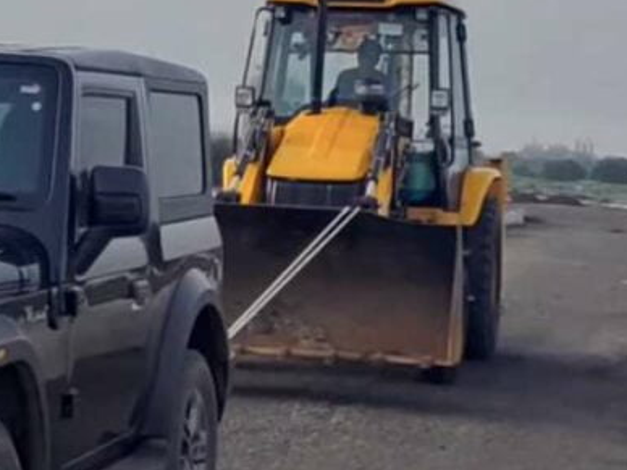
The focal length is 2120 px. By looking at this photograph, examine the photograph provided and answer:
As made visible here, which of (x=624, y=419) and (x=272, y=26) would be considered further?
(x=272, y=26)

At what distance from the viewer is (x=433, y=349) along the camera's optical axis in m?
15.6

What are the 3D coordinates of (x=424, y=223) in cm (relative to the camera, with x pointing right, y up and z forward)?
(82, 8, 1584)

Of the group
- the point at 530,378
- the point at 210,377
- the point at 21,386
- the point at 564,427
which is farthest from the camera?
the point at 530,378

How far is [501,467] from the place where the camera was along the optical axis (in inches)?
482

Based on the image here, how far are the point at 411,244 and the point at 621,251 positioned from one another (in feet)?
77.3

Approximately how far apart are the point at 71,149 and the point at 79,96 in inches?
11.8

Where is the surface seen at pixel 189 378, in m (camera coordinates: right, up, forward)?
(-0.53, -0.62, 9.09)

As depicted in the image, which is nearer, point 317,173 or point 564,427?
point 564,427

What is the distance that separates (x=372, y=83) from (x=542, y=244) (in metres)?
22.2

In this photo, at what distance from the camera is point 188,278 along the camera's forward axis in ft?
29.8

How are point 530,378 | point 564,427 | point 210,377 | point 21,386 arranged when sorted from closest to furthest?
point 21,386
point 210,377
point 564,427
point 530,378

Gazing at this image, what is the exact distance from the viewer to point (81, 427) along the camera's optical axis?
7.72 meters

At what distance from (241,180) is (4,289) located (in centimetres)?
1033

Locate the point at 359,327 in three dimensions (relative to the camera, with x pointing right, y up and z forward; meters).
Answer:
(0.34, -0.68, 15.59)

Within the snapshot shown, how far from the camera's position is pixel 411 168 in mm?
17476

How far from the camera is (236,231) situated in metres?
16.0

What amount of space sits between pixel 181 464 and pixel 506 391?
711 centimetres

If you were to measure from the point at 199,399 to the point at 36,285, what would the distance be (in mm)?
2227

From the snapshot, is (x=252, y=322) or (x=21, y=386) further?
(x=252, y=322)

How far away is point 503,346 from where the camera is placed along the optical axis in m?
19.2

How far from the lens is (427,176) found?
17.6 m

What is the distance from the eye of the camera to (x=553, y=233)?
149 ft
